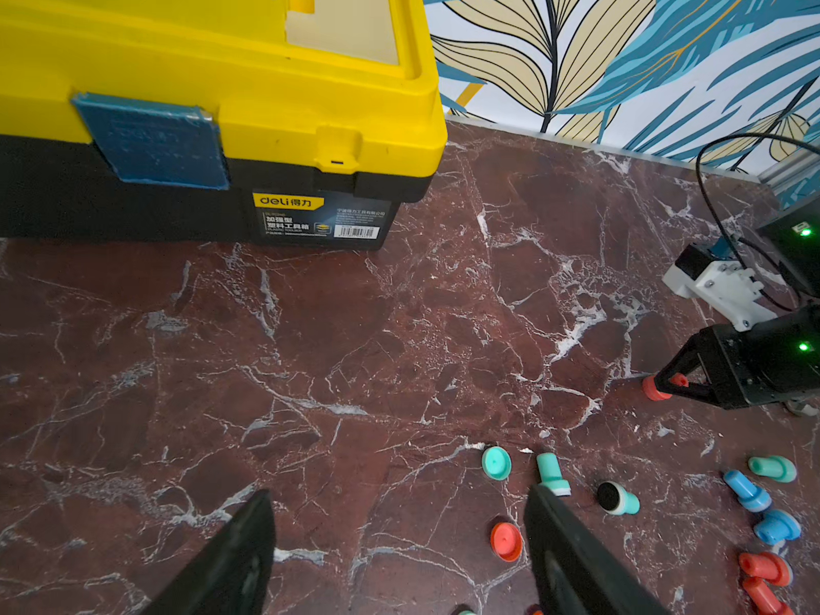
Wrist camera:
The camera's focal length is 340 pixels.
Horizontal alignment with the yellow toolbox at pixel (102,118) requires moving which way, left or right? left
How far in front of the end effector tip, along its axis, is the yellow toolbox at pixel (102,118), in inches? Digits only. 5.7
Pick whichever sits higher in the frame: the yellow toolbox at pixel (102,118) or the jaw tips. the yellow toolbox at pixel (102,118)
